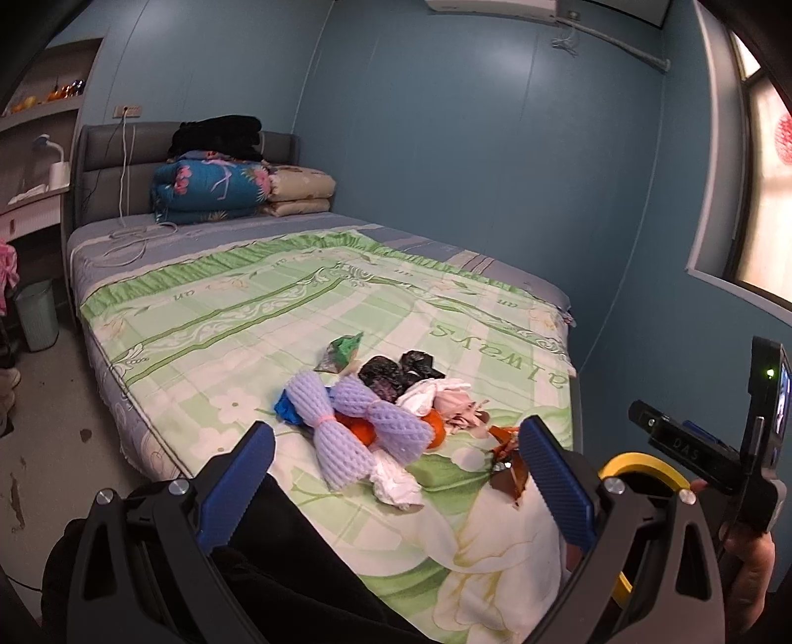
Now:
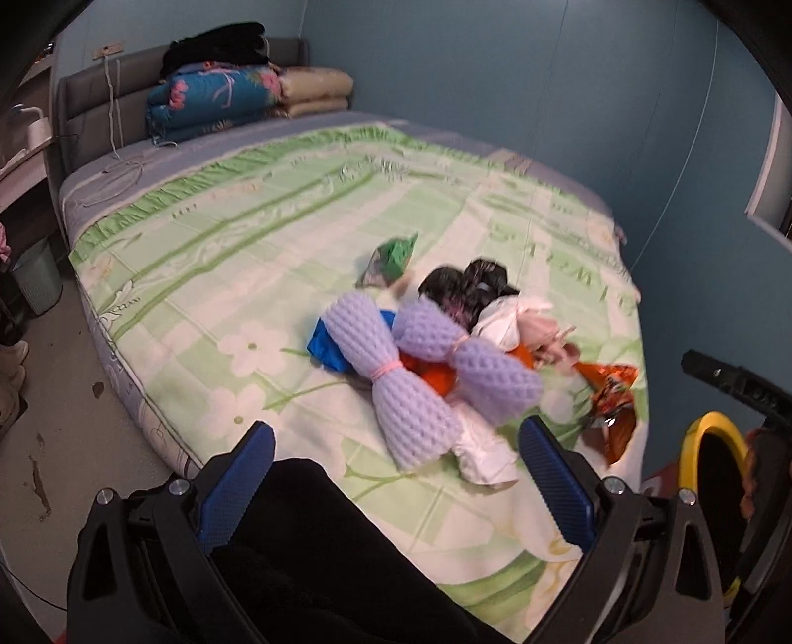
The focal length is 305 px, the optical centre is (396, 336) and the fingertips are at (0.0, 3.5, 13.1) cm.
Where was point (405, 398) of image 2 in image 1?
[334, 438]
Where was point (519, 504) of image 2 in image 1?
[424, 523]
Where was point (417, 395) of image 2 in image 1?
[342, 436]
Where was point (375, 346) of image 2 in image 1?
[317, 405]
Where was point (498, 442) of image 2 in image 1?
[406, 477]
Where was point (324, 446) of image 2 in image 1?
[279, 471]
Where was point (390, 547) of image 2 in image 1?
[322, 541]
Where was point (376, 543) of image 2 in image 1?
[314, 538]
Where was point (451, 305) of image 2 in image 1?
[380, 384]
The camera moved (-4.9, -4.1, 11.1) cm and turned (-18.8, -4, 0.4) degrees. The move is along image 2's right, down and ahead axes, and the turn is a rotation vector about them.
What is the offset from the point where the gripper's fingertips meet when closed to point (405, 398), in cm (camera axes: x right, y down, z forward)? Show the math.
Match in image 1: (334, 438)
Lens distortion: too large to triangulate
Depth by eye ≈ 21.5 cm
Right of the camera = (x - centre x) · depth / focal length = (405 - 396) · 21.5 / 305 = 0.6 cm
Down from the camera = (y - centre y) · depth / focal length = (398 - 336) · 21.5 / 305 = 4.4 cm
Offset = (right, down, depth) - fingertips = (0.6, 4.4, 21.5) - (0.0, 3.5, 13.1) = (0.6, 0.9, 8.4) cm
Would closing now pinch that exact spot? no
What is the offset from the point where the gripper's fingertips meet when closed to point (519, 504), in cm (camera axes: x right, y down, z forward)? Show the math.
Match in image 1: (424, 523)
Lens distortion: significant, but it mostly cancels in the depth
With the camera's turn undone = (424, 523) rotated by (18.8, 4, -0.4) degrees = (442, 405)
Disparity in y = 405 - 504 = -99 px
Pixels from centre = 405 - 336 = 69 px
Depth = (focal length · move down - pixels from centre · move ahead) / disparity = (305 · (-4.1) - 69 · 11.1) / (-99) = (-1250.5 - 765.9) / (-99) = -2016.4 / (-99) = 20.4 cm
Right of the camera ≈ 9.9 cm
Down from the camera ≈ 13.5 cm
Offset = (right, down, depth) - fingertips = (9.9, 13.5, 20.4) - (0.0, 3.5, 13.1) = (9.9, 10.0, 7.3) cm
Would closing now pinch that exact spot? no
